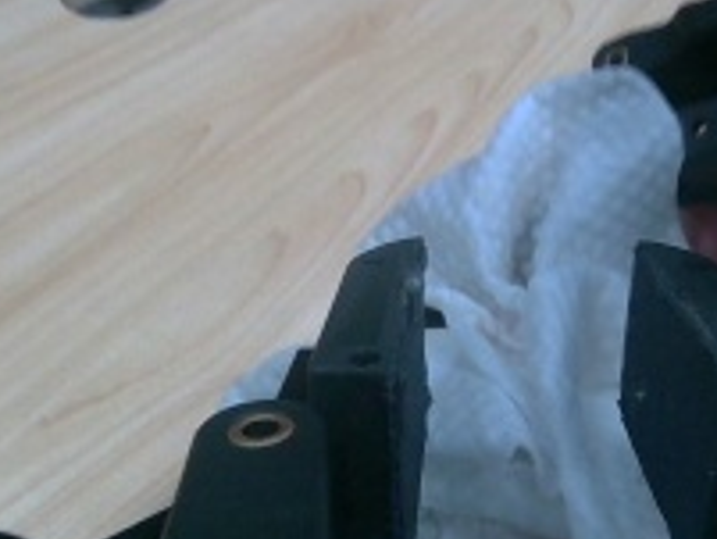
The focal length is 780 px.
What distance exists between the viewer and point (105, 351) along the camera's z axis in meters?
0.25

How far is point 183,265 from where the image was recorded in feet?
0.90

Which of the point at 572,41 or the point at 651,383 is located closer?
the point at 651,383

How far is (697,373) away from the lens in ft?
0.25

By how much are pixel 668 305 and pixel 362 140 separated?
0.24 m

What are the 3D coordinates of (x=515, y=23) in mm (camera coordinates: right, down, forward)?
(77, -120, 372)

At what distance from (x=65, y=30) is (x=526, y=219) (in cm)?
30.2

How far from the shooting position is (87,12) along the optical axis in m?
0.39

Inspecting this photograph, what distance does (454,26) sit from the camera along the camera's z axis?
37.0 centimetres

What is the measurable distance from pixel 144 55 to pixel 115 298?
0.13m

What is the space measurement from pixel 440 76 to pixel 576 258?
0.24 metres

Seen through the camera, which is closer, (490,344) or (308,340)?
(490,344)

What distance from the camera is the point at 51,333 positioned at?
25.8 cm

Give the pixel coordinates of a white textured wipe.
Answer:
(540, 265)

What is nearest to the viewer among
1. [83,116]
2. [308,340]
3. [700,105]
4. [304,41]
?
[700,105]

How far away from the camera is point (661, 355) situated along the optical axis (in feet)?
0.28

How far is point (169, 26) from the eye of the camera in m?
0.36

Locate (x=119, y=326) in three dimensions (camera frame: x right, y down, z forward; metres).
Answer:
(-0.075, 0.018, 0.259)
